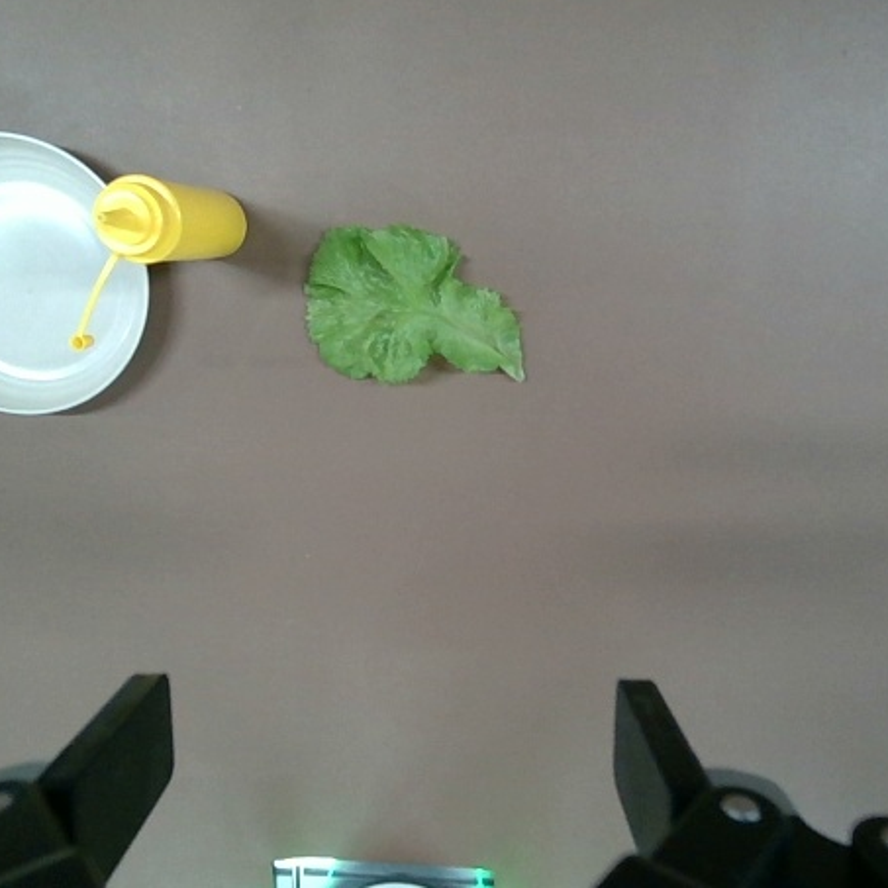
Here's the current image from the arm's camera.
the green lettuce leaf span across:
14.0 cm
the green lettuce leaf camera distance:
54.6 cm
